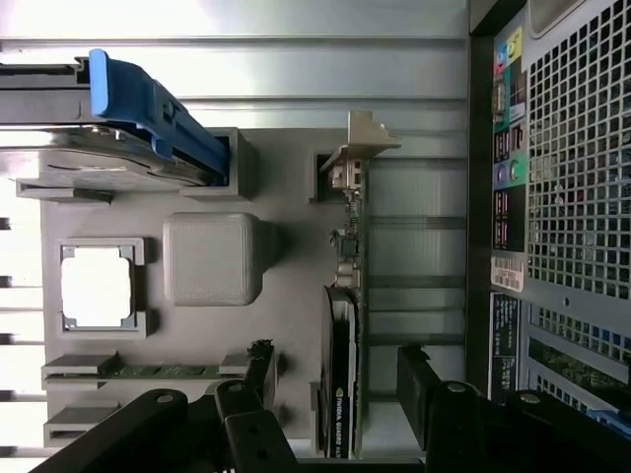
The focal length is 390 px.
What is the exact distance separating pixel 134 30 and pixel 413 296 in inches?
10.32

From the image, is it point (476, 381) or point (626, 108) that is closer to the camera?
point (626, 108)

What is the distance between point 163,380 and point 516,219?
0.230 meters

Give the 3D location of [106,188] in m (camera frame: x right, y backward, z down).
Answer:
(-0.127, -0.237, -0.032)

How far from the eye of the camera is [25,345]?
0.270 m

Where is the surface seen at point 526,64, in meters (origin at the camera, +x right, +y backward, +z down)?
(0.113, -0.205, -0.095)

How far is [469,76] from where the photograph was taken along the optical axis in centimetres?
24.2

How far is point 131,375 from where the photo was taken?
0.241 meters

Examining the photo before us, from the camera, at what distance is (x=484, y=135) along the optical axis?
9.55 inches

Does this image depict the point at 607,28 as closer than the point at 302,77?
Yes

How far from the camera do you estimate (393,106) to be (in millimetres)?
259

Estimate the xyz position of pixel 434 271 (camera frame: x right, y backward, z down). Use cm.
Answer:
(8.1, -26.3, 2.0)

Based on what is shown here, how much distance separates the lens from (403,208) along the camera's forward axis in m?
0.262

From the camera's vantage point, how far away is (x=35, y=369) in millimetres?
271

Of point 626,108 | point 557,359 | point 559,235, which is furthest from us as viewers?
point 557,359

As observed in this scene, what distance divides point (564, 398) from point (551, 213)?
0.098 metres

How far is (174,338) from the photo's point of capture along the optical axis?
261 millimetres

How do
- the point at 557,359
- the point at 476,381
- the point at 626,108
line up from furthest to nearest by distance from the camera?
the point at 476,381 → the point at 557,359 → the point at 626,108

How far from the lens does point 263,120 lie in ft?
0.858

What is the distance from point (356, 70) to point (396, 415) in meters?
0.237

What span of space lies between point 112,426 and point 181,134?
0.106m

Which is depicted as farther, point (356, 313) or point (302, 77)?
point (302, 77)

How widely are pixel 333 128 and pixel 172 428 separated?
0.210m
